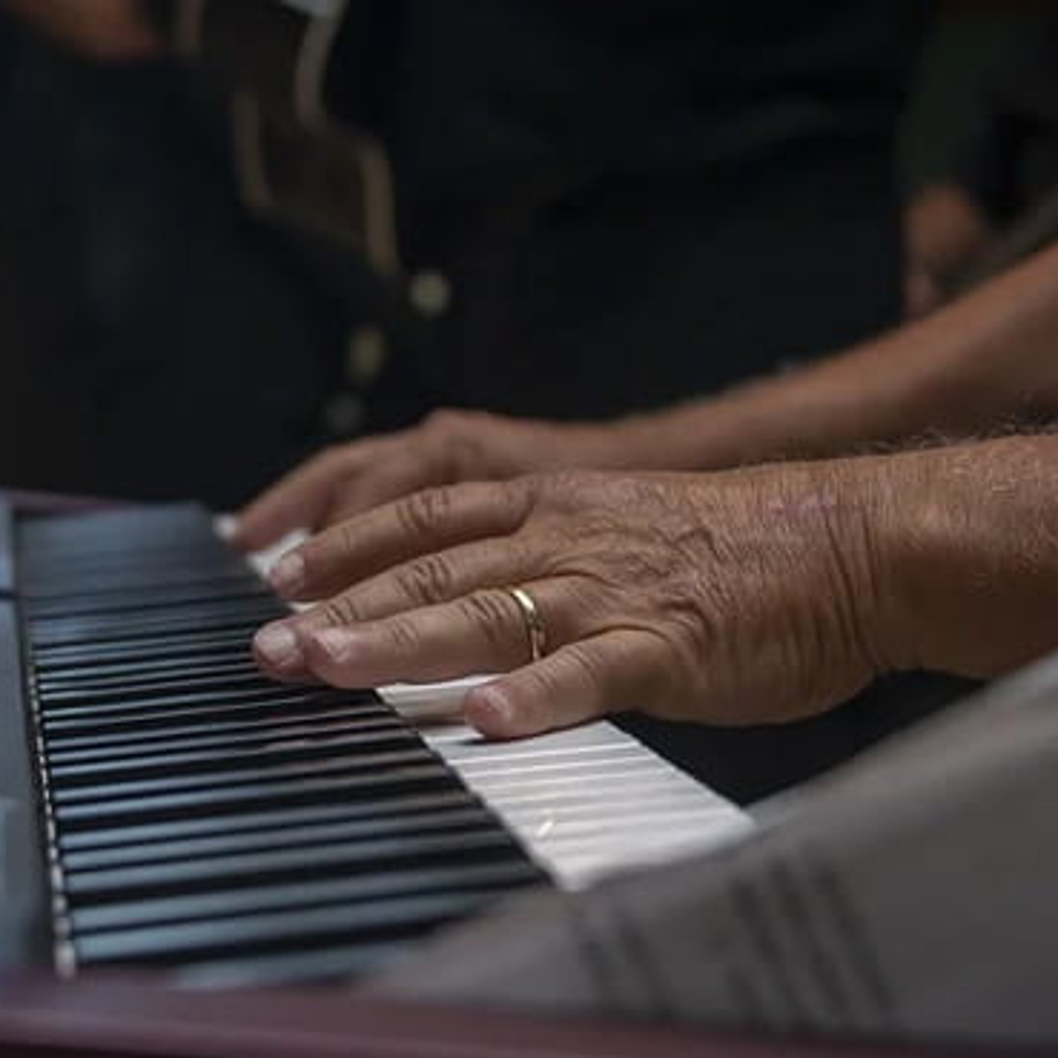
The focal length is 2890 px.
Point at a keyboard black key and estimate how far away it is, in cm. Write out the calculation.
Pixel: (305, 896)
Edges: (70, 918), (540, 873)
Size in pixels = √((540 - 70)² + (918 - 873)²) = 472 px
Actual size ≈ 9.4 cm
Depth = focal length × actual size / size in pixels = 2890 × 9.4 / 472 = 57.6 cm
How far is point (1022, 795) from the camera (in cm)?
49.7
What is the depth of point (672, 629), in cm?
71.3
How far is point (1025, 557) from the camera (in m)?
0.70
